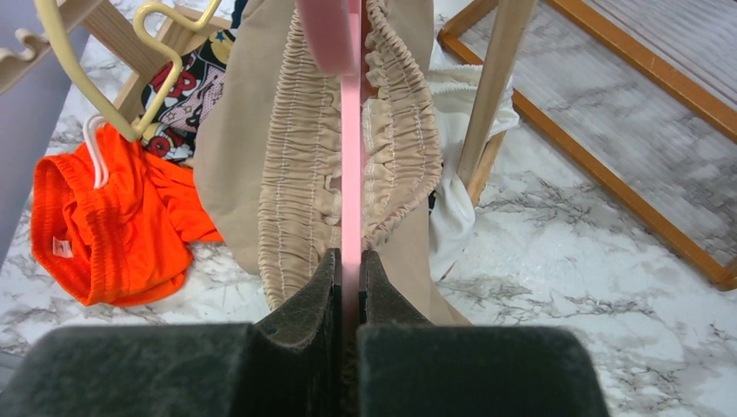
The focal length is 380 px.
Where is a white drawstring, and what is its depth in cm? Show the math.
Position in the image: (98, 160)
Edge pixels: (93, 116), (97, 188)
Apparent span = √((97 - 93)² + (188 - 116)²) = 72 px
Real span ≈ 10.1 cm
Depth = focal length · real span / apparent span = 380 · 10.1 / 72 = 53.3 cm
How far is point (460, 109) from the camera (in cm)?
45.6
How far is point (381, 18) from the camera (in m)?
0.156
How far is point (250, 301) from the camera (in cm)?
53.2
